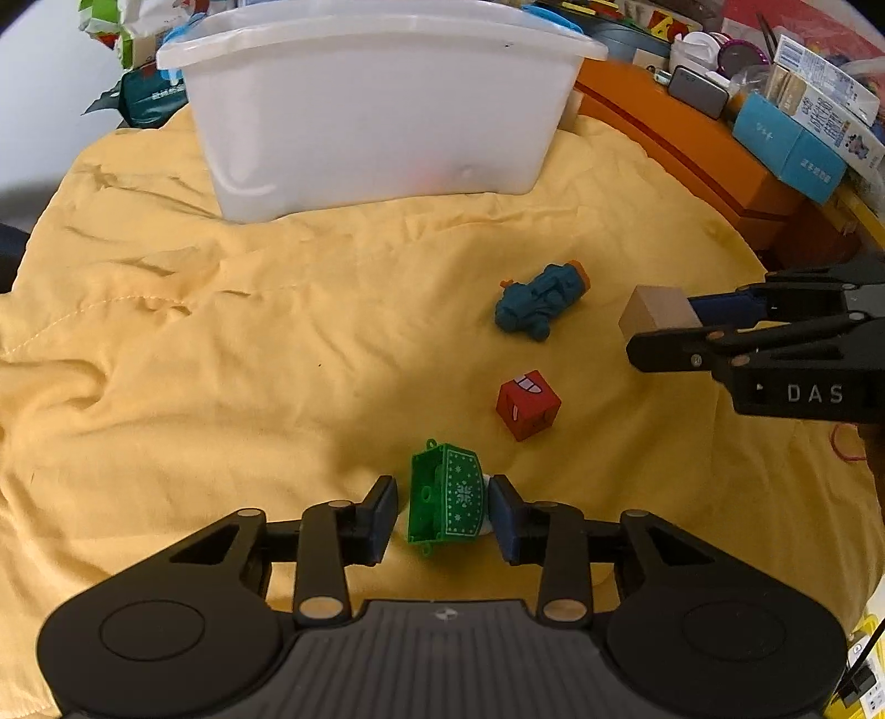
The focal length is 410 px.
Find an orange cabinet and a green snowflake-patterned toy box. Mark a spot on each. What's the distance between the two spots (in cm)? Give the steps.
Orange cabinet: pixel (692, 139), depth ≈ 30.4 cm
Green snowflake-patterned toy box: pixel (447, 496), depth ≈ 13.6 cm
Difference across the image ≈ 38.8 cm
Depth difference = 30.4 - 13.6 = 16.8 cm
Straight-line distance = sqrt(difference across the image^2 + depth difference^2) = sqrt(38.8^2 + 16.8^2) = 42.3 cm
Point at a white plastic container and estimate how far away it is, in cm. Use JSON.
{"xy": [376, 105], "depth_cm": 19.6}
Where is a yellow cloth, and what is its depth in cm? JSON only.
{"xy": [222, 343], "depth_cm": 18.4}
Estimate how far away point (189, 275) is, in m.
0.199
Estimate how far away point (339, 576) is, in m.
0.070
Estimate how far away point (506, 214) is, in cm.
26.1
